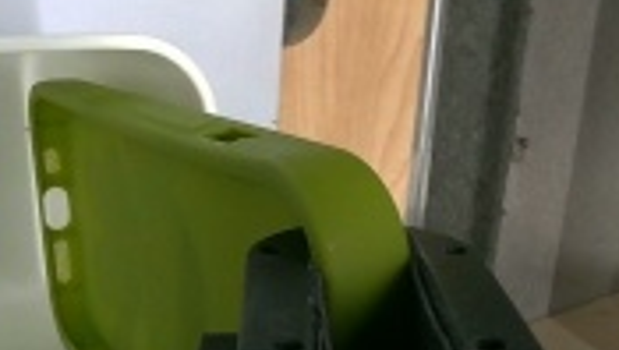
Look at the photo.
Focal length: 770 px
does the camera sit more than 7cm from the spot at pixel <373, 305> yes
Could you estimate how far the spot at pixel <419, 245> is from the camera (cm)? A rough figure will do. It's about 10cm away.
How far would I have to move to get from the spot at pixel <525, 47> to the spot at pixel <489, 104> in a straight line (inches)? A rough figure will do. About 5in, straight-line.
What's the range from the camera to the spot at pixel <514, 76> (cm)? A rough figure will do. About 138cm from the camera.
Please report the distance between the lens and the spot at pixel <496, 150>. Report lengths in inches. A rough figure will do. Around 55in.
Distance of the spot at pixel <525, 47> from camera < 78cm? no
